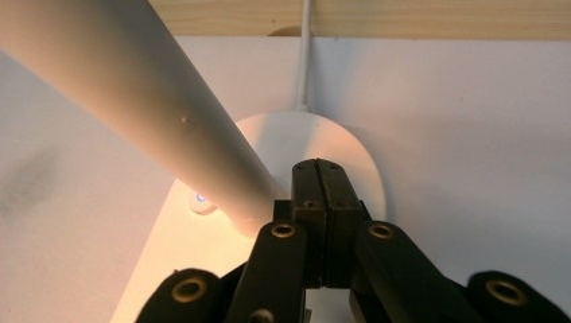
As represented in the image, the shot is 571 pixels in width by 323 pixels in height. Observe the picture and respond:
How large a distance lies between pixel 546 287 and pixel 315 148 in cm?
9.9

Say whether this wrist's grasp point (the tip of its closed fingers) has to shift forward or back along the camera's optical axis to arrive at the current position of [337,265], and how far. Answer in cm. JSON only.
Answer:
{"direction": "back", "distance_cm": 3.7}

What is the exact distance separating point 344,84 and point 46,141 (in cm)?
23.9

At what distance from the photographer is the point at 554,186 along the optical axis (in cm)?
11.8

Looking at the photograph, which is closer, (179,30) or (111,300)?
(111,300)

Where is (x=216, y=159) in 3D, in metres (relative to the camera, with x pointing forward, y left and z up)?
(0.074, 0.017, 0.001)

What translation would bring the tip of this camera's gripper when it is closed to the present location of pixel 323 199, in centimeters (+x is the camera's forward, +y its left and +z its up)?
(-3.5, -0.1, -0.2)

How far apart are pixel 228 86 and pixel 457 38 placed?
0.470ft

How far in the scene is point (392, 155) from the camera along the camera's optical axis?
14.4cm

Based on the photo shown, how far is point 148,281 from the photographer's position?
11.9cm

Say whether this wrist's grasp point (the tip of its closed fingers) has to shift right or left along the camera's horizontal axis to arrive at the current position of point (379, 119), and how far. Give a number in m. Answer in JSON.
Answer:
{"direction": "right", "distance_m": 0.041}

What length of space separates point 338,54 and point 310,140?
81 millimetres

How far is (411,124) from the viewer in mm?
148

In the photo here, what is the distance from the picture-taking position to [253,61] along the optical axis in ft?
0.666

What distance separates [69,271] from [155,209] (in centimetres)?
6.2

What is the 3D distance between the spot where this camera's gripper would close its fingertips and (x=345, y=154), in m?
0.024

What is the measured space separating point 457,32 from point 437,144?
0.259 ft

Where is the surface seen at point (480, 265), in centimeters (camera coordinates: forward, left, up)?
(11.4, -7.7, -4.1)

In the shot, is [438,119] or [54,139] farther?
[54,139]

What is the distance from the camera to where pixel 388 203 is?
13.5 cm

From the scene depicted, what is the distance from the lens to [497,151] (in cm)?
13.1

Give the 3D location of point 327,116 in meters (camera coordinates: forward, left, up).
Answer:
(0.165, -0.025, 0.026)

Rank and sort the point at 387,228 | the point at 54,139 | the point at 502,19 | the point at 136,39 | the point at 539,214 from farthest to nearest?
the point at 54,139, the point at 502,19, the point at 539,214, the point at 387,228, the point at 136,39

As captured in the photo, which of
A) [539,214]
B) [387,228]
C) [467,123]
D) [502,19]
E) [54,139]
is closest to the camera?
[387,228]

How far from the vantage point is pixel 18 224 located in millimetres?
202

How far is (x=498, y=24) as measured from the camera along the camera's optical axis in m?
0.165

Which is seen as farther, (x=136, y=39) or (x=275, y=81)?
(x=275, y=81)
